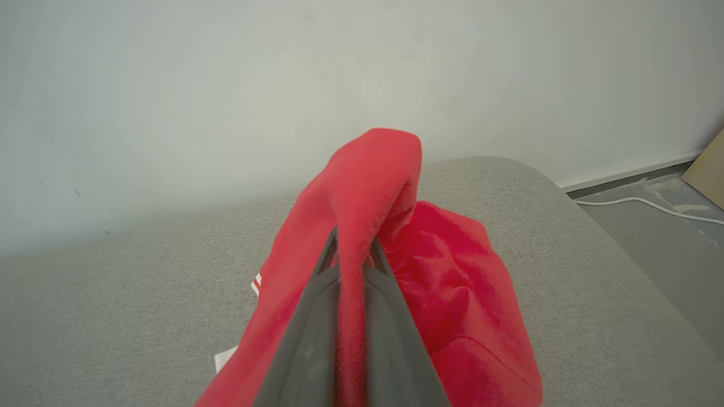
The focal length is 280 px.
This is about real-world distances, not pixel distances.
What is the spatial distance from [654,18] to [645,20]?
0.59 inches

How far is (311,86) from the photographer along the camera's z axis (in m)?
0.35

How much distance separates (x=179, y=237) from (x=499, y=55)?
1.449ft

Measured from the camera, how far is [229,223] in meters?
0.29

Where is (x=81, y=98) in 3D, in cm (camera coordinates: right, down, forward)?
(-33.0, -12.4, 31.1)

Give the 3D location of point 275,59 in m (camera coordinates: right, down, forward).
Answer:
(-0.101, -0.168, 0.322)

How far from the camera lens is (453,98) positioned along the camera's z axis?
0.39 metres

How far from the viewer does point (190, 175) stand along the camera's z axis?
0.41 m

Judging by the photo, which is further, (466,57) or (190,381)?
(466,57)

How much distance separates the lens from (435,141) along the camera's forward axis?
43.6 cm

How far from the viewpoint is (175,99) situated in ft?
1.09

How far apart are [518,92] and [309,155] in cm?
32.1

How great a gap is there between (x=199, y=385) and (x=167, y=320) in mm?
66

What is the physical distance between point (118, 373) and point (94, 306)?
0.271 feet

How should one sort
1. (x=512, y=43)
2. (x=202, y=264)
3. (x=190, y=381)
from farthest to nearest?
(x=512, y=43), (x=202, y=264), (x=190, y=381)

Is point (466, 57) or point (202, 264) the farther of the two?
point (466, 57)

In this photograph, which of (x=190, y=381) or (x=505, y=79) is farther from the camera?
(x=505, y=79)

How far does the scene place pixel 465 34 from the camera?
1.097 ft

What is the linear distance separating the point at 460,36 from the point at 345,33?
142 mm

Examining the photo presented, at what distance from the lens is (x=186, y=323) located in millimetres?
216

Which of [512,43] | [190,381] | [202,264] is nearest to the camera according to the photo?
[190,381]

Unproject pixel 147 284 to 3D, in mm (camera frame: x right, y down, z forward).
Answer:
(-195, 74, 248)

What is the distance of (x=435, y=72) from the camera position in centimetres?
36.3
